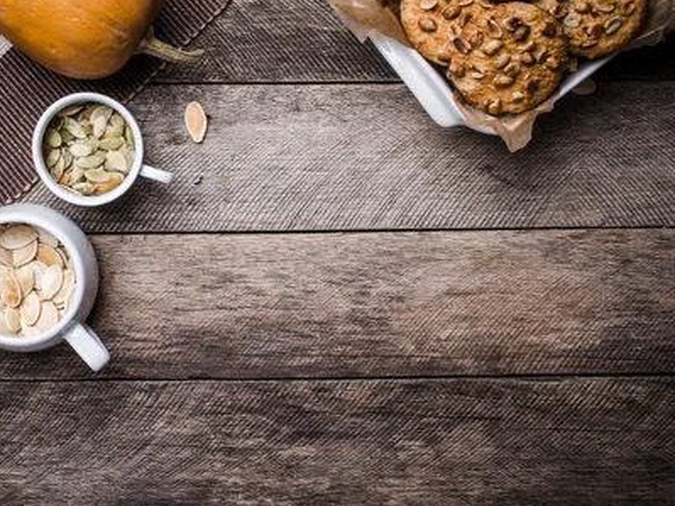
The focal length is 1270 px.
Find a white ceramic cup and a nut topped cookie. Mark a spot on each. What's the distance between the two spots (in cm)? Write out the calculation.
White ceramic cup: pixel (80, 297), depth ≈ 88.2 cm
Nut topped cookie: pixel (510, 58), depth ≈ 84.1 cm
Gap across the image ≈ 32.8 cm
Depth gap = 88.2 - 84.1 = 4.1 cm
Total distance = sqrt(gap across the image^2 + depth gap^2) = sqrt(32.8^2 + 4.1^2) = 33.1 cm
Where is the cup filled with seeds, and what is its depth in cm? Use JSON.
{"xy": [27, 281], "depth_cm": 91.0}
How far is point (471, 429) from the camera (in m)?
0.955
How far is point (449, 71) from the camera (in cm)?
86.3
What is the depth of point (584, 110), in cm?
94.5
